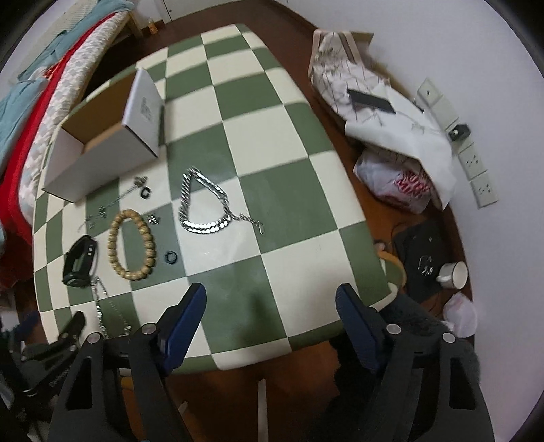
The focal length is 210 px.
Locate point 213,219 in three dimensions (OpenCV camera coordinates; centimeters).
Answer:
(-5.6, -1.1, 20.1)

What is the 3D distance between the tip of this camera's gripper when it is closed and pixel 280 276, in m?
0.059

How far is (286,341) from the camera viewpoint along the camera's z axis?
0.176m

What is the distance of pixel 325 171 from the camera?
0.204 meters

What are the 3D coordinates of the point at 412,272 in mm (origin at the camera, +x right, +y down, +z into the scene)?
(480, 140, 579)

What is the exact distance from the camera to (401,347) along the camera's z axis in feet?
0.193

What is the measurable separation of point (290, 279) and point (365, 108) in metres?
0.576

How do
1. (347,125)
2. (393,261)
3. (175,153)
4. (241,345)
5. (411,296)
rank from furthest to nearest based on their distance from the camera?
(411,296) > (347,125) > (393,261) > (175,153) > (241,345)

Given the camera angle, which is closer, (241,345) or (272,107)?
(241,345)

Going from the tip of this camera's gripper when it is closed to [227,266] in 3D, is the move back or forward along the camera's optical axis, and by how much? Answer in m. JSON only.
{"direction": "forward", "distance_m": 0.063}

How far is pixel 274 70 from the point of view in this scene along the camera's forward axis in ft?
0.781

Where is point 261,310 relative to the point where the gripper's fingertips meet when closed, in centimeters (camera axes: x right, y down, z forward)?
(-0.9, 3.6, 5.4)

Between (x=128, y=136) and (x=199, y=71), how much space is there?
0.597 feet

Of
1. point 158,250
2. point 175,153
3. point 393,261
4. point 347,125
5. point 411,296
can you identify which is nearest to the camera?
point 158,250

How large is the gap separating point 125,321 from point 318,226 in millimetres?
240

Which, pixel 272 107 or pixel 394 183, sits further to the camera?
pixel 394 183

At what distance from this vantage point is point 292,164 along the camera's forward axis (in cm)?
20.7

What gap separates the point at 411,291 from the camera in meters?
0.570

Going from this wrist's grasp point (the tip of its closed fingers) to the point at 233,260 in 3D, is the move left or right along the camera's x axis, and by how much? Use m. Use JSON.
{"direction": "left", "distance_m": 0.036}

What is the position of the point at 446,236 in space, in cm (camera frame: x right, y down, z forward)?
(67.3, 1.9, 59.3)

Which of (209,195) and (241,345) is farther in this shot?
(209,195)

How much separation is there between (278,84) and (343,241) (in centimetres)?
21.8

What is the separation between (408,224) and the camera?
622mm

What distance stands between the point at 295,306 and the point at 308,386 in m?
0.580

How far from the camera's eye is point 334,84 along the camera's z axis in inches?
20.07

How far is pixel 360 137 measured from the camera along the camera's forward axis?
493 millimetres

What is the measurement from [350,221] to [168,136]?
9.33 inches
